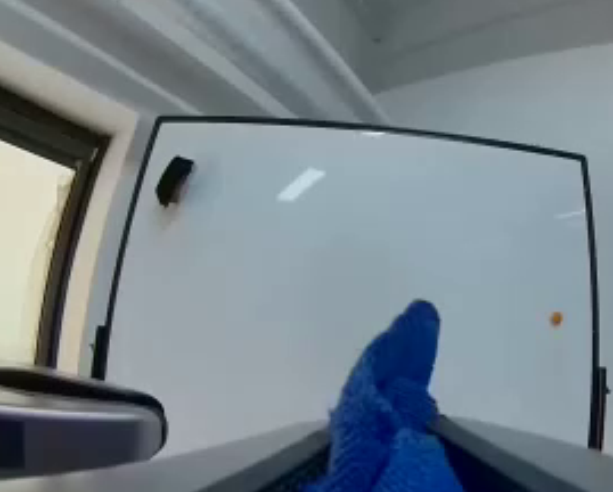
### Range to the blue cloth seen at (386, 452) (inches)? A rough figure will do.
3 inches.

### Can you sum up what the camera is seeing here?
A blue cloth is held up in front of a black-framed whiteboard that has a black object at its upper left and a small orange dot at the right, with a window off to the left.

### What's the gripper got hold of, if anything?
a blue fuzzy cloth

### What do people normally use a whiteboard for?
Writing or drawing on with dry-erase markers.

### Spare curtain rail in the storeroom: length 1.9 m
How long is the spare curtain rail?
1.9 m

